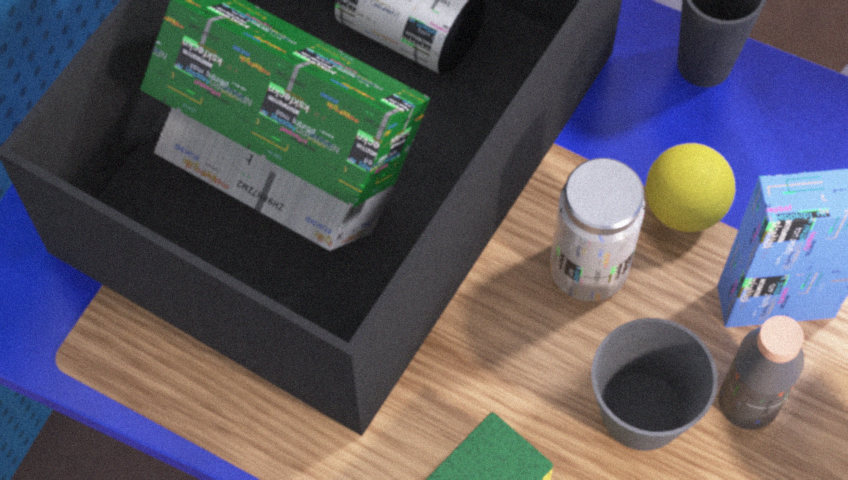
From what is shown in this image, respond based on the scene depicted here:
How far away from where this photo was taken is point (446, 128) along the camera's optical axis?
1.361m

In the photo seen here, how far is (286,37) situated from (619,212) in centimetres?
27.8

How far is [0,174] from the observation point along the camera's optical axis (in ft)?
5.164

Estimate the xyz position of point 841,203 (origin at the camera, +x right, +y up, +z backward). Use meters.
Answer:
(0.287, 0.025, -1.121)

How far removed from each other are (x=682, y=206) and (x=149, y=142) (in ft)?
1.448

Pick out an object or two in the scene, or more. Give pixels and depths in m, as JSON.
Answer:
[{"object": "ball", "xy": [690, 187], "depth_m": 1.264}, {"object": "jar", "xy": [596, 229], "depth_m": 1.179}]

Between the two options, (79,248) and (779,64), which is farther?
(779,64)

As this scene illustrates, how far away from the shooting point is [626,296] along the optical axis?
1.298 meters

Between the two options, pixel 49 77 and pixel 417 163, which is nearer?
pixel 417 163

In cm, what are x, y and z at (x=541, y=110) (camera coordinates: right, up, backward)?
(9.0, 9.9, -125.2)

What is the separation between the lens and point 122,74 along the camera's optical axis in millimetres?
1267

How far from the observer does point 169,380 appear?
4.168ft

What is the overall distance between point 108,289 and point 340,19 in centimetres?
29.6

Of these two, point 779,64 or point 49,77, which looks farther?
point 49,77

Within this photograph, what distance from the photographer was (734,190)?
4.226 ft

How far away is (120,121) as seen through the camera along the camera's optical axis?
51.35 inches

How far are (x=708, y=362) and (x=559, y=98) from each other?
0.802 feet

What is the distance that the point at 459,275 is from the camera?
1280 mm
